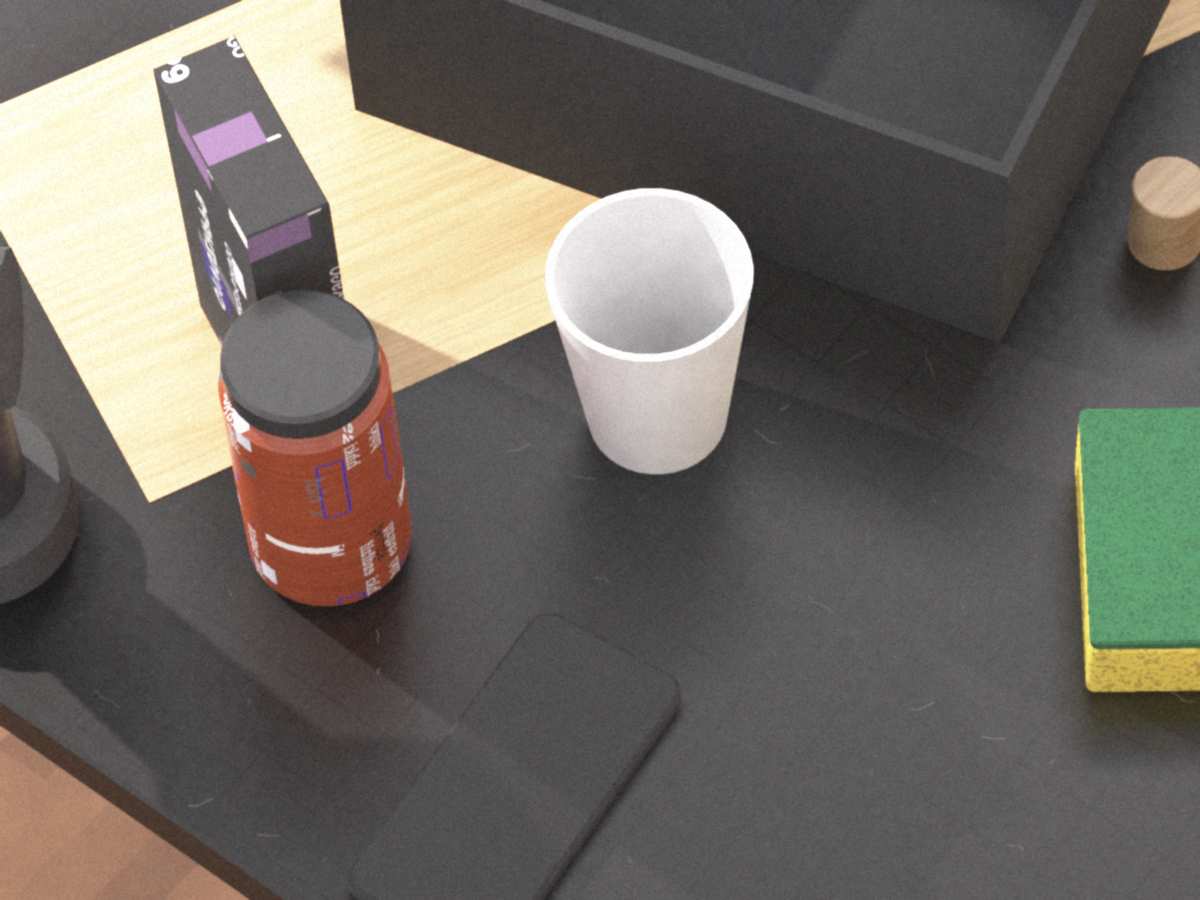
sensor-to-box near x=242, y=187 distance	6ft
camera-to-cylinder near x=1165, y=213 distance	7ft
the cup near x=652, y=304 distance from lens	7ft
camera range to the spot at pixel x=232, y=897	9ft
